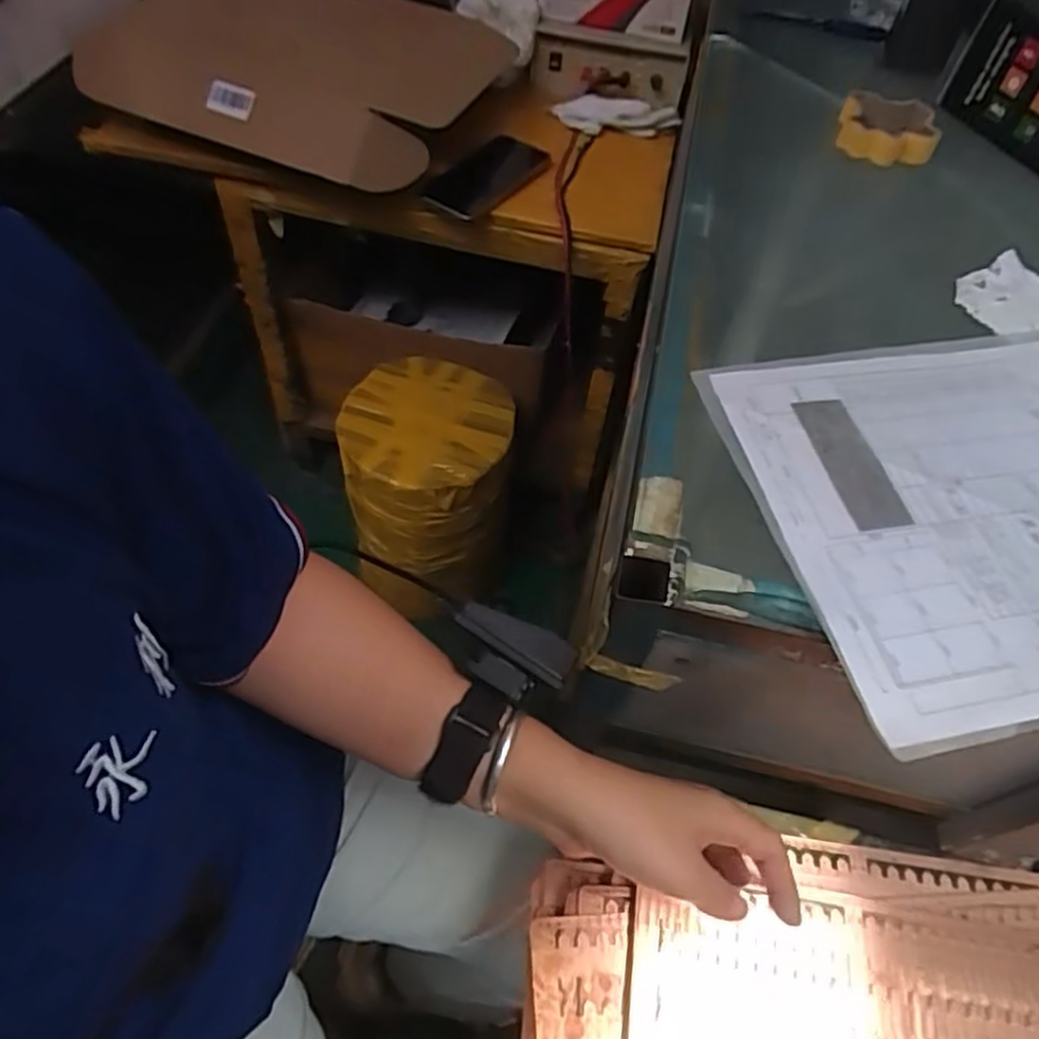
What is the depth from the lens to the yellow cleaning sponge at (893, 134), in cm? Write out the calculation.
Edges: (835, 133), (940, 134)
True size across the view ≈ 8.2 cm
Apparent size = sqrt((940 - 835)^2 + (134 - 133)^2) = 105 px
Focal length ≈ 720 px
Distance from the camera = focal length * true size / apparent size = 720 * 8.2 / 105 = 56.2 cm
